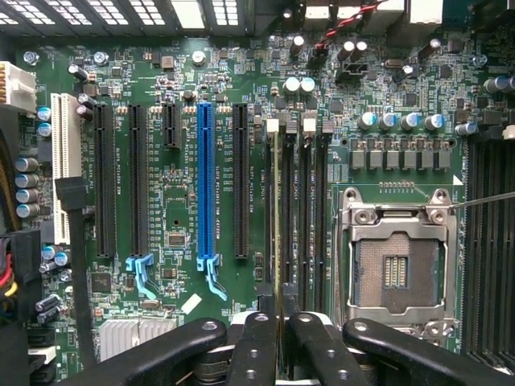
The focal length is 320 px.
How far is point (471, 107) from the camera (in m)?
0.195
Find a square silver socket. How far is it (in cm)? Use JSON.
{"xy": [398, 269], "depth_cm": 19.6}
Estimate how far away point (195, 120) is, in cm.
19.4
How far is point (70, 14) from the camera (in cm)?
16.7
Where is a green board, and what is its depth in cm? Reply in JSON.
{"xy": [177, 185], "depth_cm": 19.6}
